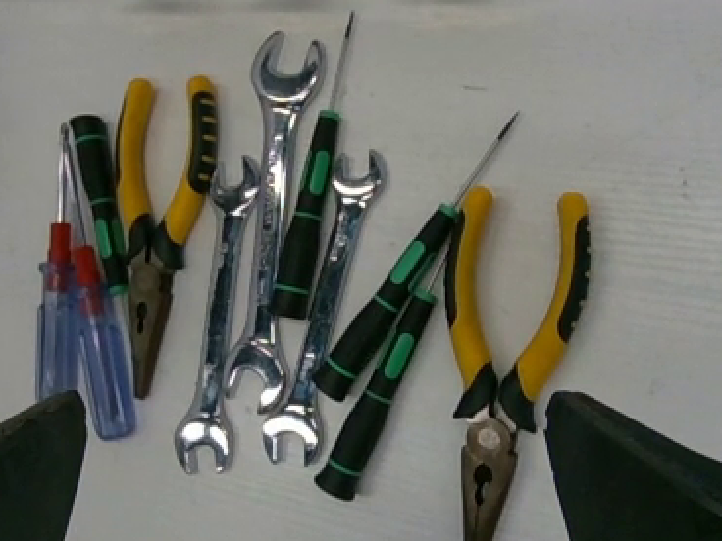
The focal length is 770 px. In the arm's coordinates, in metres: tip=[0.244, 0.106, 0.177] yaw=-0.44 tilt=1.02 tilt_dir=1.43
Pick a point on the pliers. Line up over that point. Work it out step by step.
Pliers: pixel (497, 408)
Going straight down, the gripper lands at: (513, 392)
Error right in the image: about -0.008 m
Error up in the image: about -0.007 m
Image right, in the arm's axes = (cos(yaw), sin(yaw)) = (cos(-0.44), sin(-0.44)) = (0.905, -0.426)
Image up, in the arm's axes = (-sin(yaw), cos(yaw)) = (0.426, 0.905)
Move = error right * image right + error up * image up = -0.008 * (0.905, -0.426) + (-0.007) * (0.426, 0.905) = (-0.010, -0.003) m
Target = tip + move = (0.244, 0.106) + (-0.010, -0.003) = (0.234, 0.103) m
Length of the move = sqrt((-0.010)^2 + (-0.003)^2) = 0.010 m
Already lined up (within 0.02 m)? 0.010 < 0.02, so yes
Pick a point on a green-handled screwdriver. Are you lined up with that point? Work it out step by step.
Green-handled screwdriver: pixel (361, 340)
Going straight down, the gripper lands at: (513, 392)
Error right in the image: about -0.065 m
Error up in the image: about 0.023 m
Image right, in the arm's axes = (cos(yaw), sin(yaw)) = (cos(-0.44), sin(-0.44)) = (0.905, -0.426)
Image up, in the arm's axes = (-sin(yaw), cos(yaw)) = (0.426, 0.905)
Move = error right * image right + error up * image up = -0.065 * (0.905, -0.426) + 0.023 * (0.426, 0.905) = (-0.049, 0.049) m
Target = tip + move = (0.244, 0.106) + (-0.049, 0.049) = (0.195, 0.155) m
Length of the move = sqrt((-0.049)^2 + 0.049^2) = 0.069 m
Lined up (within 0.02 m)? 0.069 >= 0.02, so no
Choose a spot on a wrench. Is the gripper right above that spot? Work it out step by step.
Wrench: pixel (297, 418)
Going straight down, the gripper lands at: (513, 392)
Error right in the image: about -0.103 m
Error up in the image: about -0.012 m
Image right, in the arm's axes = (cos(yaw), sin(yaw)) = (cos(-0.44), sin(-0.44)) = (0.905, -0.426)
Image up, in the arm's axes = (-sin(yaw), cos(yaw)) = (0.426, 0.905)
Move = error right * image right + error up * image up = -0.103 * (0.905, -0.426) + (-0.012) * (0.426, 0.905) = (-0.098, 0.033) m
Target = tip + move = (0.244, 0.106) + (-0.098, 0.033) = (0.146, 0.139) m
Length of the move = sqrt((-0.098)^2 + 0.033^2) = 0.103 m
Lined up (within 0.02 m)? 0.103 >= 0.02, so no
